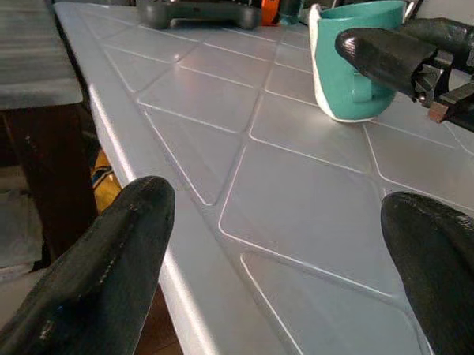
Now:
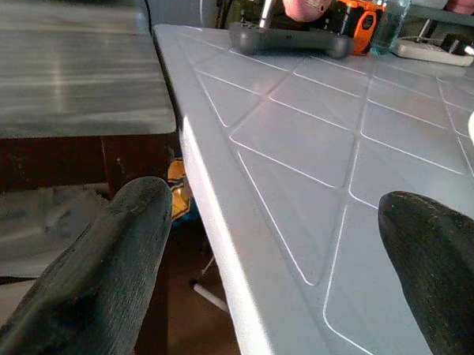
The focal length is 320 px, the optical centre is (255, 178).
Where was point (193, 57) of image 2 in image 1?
[100, 33]
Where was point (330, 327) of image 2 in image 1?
[224, 232]
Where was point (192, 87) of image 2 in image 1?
[98, 59]
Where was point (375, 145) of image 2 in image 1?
[277, 98]
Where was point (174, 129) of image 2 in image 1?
[80, 99]
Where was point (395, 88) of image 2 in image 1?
[301, 52]
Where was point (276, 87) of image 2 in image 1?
[186, 56]
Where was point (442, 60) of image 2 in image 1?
hidden
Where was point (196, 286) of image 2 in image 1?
hidden
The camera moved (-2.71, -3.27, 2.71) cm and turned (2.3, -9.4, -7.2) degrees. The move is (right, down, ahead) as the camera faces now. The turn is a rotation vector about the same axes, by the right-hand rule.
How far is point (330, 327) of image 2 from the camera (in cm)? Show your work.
Same point in image 1: (224, 232)
Lens distortion: small
Corrected for the turn = (224, 232) rotated by (-2.3, 9.4, 7.2) degrees = (269, 244)
Disparity in y = 244 - 327 = -83 px
Pixels from centre = 244 - 178 = 66 px
Depth = (focal length * move down - pixels from centre * move ahead) / disparity = (320 * (-3.27) - 66 * 2.71) / (-83) = (-1046.4 - 178.86) / (-83) = -1225.26 / (-83) = 14.8 cm
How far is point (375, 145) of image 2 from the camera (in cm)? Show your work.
Same point in image 1: (277, 98)
Lens distortion: small
Corrected for the turn = (277, 98) rotated by (-2.3, 9.4, 7.2) degrees = (340, 116)
Disparity in x = 340 - 375 = -35 px
Pixels from centre = 340 - 255 = 85 px
Depth = (focal length * move right - pixels from centre * move ahead) / disparity = (320 * (-2.71) - 85 * 2.71) / (-35) = (-867.2 - 230.35) / (-35) = -1097.55 / (-35) = 31.4 cm
